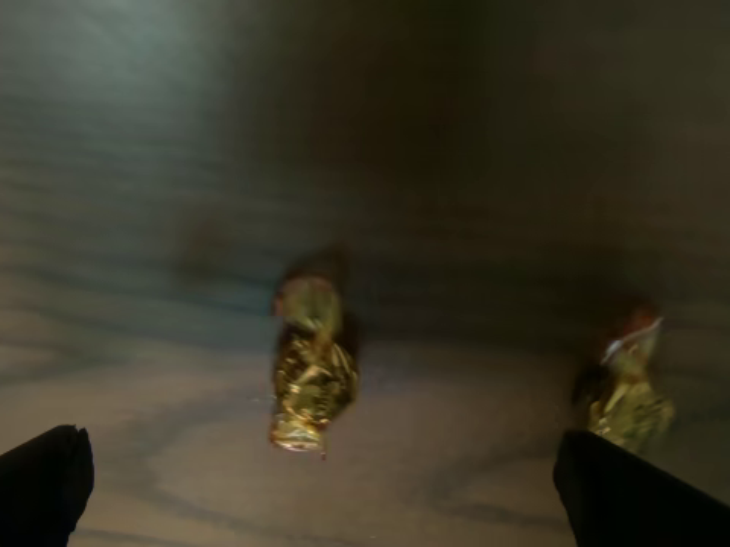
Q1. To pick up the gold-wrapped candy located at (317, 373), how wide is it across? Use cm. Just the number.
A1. 2.1

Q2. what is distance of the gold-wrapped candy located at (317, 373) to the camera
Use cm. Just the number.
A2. 12.9

